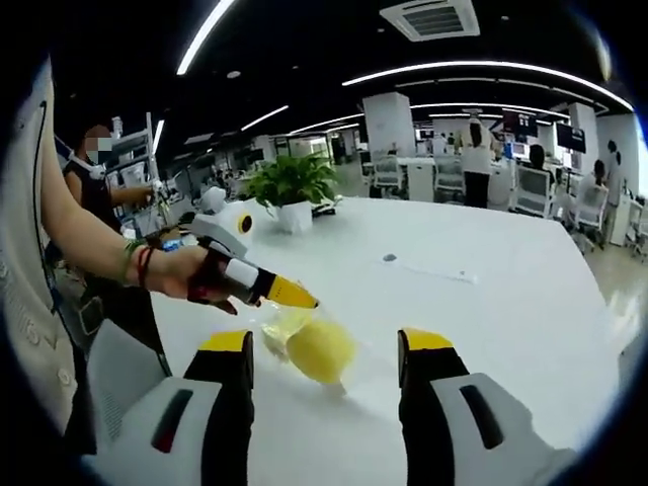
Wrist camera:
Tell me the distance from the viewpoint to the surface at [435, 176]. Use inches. 110.8 in
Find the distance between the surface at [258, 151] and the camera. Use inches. 219.9 in
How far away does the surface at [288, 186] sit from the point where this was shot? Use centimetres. 75.8 cm
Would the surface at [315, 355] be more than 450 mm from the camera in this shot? nope
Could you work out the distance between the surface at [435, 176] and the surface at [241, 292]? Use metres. 3.287 m
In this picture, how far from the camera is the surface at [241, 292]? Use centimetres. 21.9 cm
